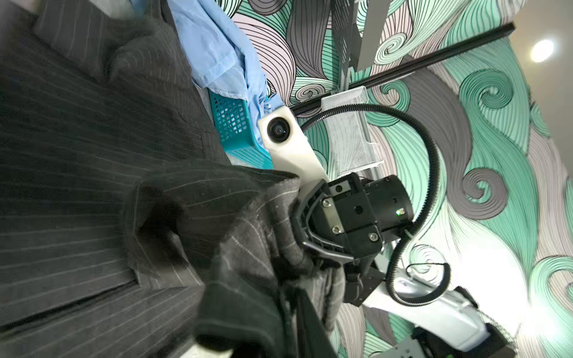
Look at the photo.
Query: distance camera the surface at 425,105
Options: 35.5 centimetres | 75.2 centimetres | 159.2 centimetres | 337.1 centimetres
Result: 75.2 centimetres
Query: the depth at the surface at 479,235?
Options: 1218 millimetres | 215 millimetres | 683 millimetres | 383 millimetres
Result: 683 millimetres
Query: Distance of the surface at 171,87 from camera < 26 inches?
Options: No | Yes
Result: Yes
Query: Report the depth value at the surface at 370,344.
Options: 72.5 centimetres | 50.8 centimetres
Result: 72.5 centimetres
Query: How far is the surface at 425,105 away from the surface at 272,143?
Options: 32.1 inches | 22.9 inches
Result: 32.1 inches
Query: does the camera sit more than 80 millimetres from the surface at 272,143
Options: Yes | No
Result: Yes
